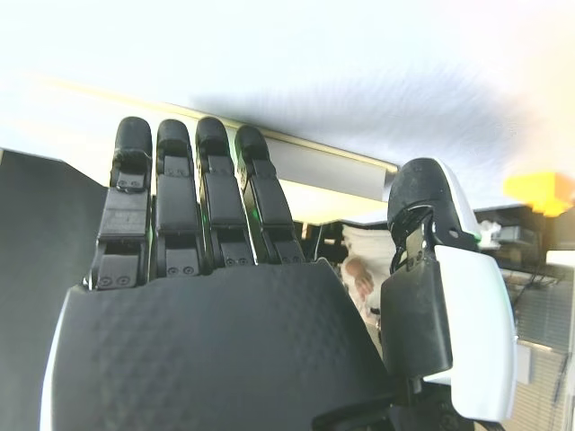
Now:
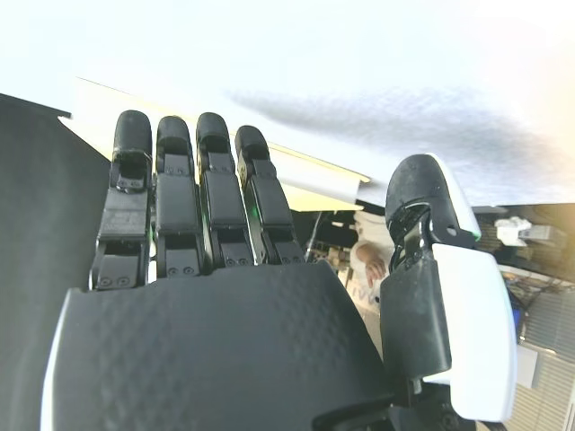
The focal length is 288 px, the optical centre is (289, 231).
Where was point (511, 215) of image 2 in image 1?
[481, 219]
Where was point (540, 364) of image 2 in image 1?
[534, 359]
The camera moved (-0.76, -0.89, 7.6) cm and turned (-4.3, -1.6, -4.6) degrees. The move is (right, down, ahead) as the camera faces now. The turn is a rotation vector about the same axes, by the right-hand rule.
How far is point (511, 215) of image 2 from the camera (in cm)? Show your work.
In image 1: (481, 219)
Lens distortion: too large to triangulate
Estimated depth ≈ 98.1 cm
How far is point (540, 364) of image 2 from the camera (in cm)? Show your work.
In image 1: (534, 359)
Lens distortion: too large to triangulate
Estimated depth ≈ 164.4 cm
